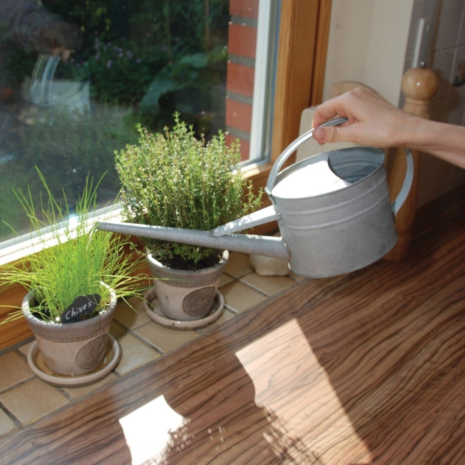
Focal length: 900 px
**Question:** the depth at the wooden pepper grinder?
**Answer:** 1.51 m

**Question:** Could you estimate how far the terracotta saucer near 76,380 is from the camera?
**Answer:** 1.29 m

**Question:** Edge to edge, how wide is the terracotta saucer near 76,380?
**Answer:** 0.12 m

